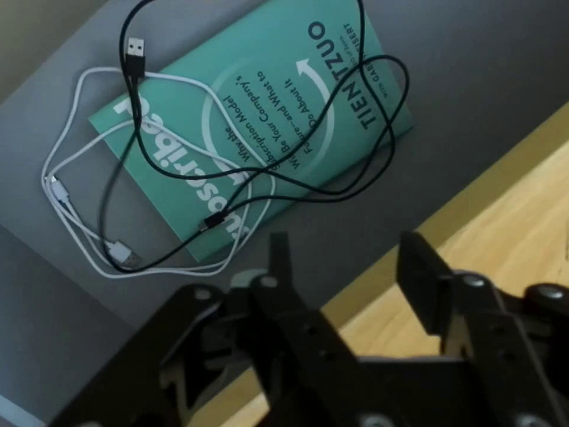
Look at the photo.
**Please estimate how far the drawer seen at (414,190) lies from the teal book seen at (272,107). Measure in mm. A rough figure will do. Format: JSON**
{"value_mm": 164}

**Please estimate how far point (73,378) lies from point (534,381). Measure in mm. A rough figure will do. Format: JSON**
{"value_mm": 323}

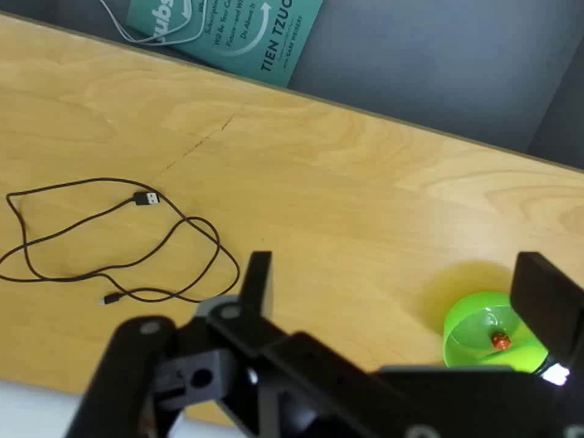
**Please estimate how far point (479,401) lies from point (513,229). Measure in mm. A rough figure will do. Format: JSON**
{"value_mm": 457}

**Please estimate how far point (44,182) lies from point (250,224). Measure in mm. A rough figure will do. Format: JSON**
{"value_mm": 233}

